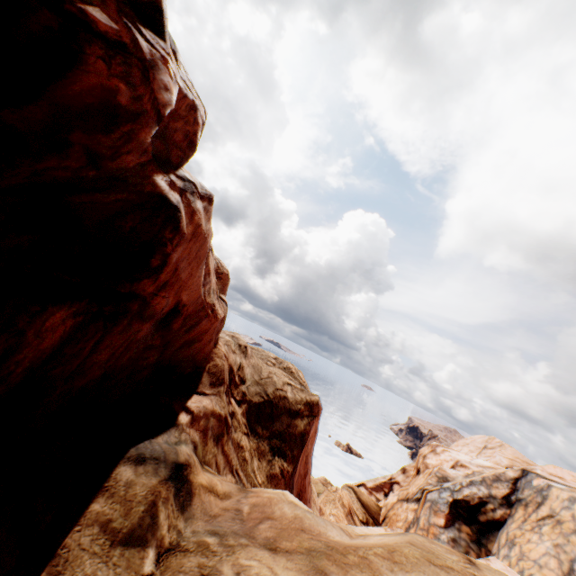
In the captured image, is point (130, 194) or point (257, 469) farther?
point (257, 469)

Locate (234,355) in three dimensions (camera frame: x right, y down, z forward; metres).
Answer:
(-2.72, 3.41, 14.63)

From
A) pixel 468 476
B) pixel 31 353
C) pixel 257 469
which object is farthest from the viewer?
pixel 468 476

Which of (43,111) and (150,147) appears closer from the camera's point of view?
(43,111)

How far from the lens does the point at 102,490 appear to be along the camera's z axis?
17.0ft

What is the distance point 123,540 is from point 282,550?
271 cm

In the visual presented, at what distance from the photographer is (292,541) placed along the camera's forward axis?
5465 millimetres

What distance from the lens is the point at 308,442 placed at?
14180 millimetres

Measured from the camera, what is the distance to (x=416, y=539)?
6000 millimetres

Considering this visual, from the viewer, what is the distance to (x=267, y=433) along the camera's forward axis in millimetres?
12578

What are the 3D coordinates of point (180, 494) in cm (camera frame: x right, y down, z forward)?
(-224, 431, 601)

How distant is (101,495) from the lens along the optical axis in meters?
5.12

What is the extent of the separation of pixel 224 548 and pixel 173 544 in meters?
0.93

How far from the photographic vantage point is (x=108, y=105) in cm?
474

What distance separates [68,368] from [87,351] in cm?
43

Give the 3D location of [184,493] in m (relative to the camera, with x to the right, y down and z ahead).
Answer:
(-2.18, 4.35, 6.09)

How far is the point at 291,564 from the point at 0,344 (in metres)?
5.72

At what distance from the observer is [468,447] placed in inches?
2495

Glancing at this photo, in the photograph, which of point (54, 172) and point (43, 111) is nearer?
point (43, 111)

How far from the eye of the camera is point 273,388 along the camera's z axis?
14484 mm

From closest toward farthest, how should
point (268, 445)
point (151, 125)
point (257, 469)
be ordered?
point (151, 125), point (257, 469), point (268, 445)

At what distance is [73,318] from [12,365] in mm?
1098

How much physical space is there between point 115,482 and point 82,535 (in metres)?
0.92
